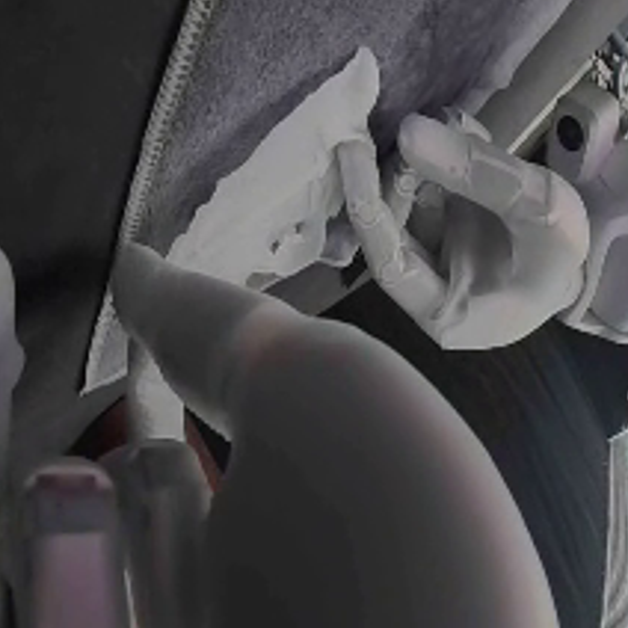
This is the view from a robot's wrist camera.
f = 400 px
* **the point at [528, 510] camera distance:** 55.3 inches.
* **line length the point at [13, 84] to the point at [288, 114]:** 3.9 inches.
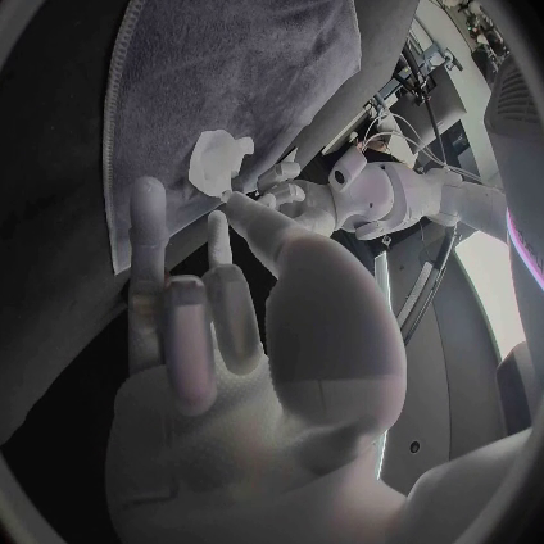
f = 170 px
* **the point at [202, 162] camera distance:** 5.6 inches.
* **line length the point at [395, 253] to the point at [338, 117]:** 101.9 inches.
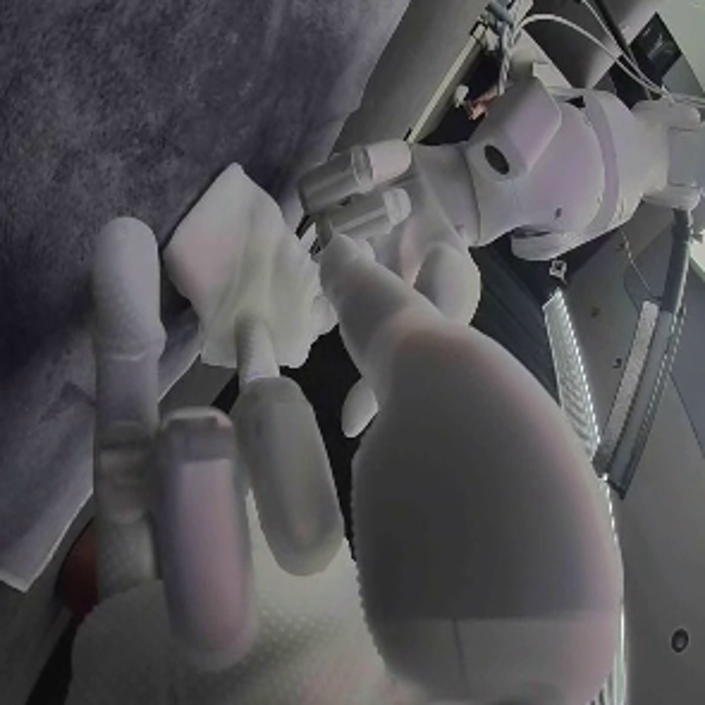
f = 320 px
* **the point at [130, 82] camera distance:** 2.6 inches.
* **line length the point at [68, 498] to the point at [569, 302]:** 115.7 inches.
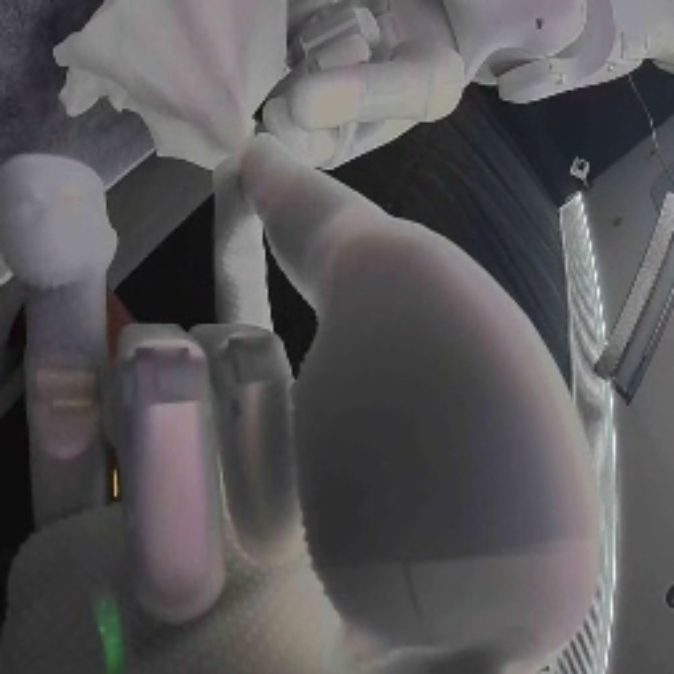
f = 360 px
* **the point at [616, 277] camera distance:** 69.7 inches.
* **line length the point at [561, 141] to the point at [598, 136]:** 12.0 inches.
